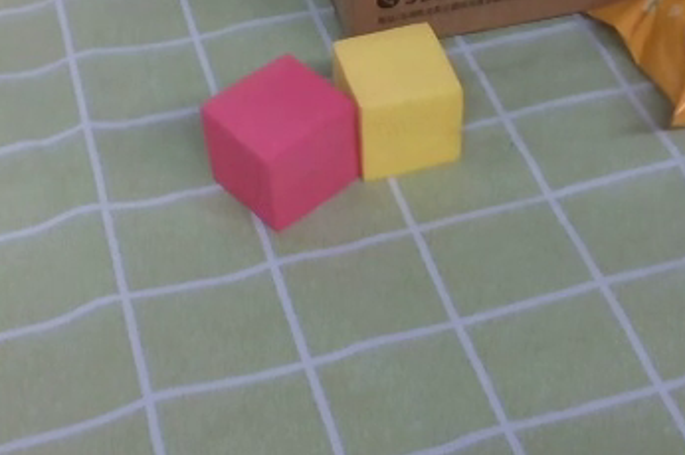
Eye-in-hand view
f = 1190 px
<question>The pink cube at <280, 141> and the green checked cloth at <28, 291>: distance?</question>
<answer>roughly 9.7cm</answer>
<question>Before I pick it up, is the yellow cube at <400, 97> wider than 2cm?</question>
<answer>yes</answer>
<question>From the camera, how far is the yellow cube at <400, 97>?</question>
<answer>It's about 39.9cm away.</answer>
